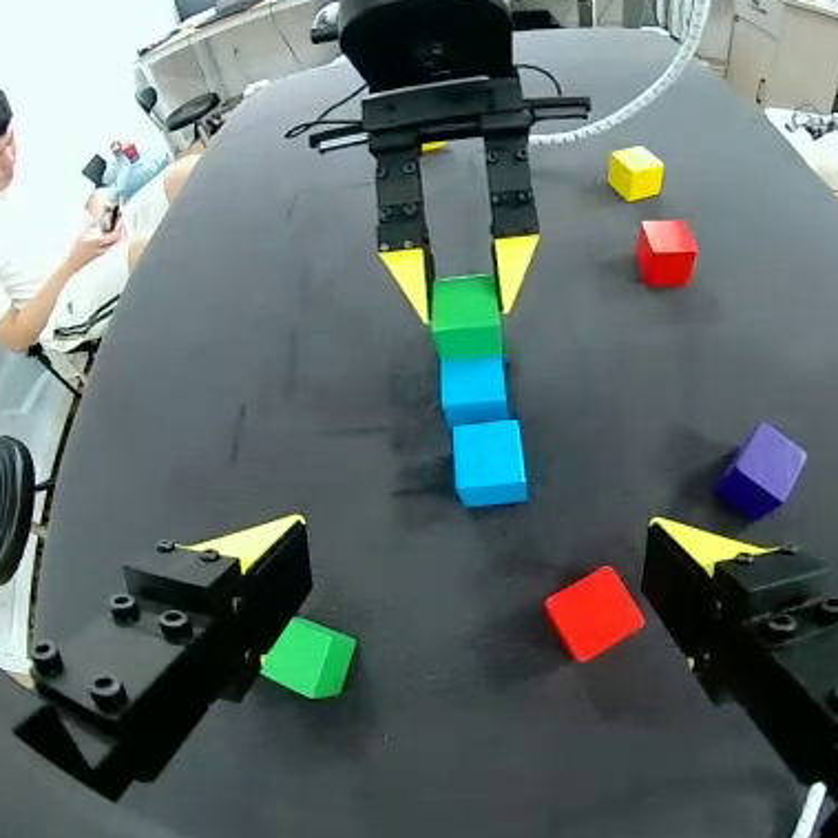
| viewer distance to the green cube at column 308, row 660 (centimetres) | 15.4 |
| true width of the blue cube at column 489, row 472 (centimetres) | 3.0 |
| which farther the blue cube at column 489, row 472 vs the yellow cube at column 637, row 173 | yellow cube |
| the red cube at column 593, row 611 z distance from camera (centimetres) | 15.6 |
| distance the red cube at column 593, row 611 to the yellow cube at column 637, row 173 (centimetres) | 28.6 |
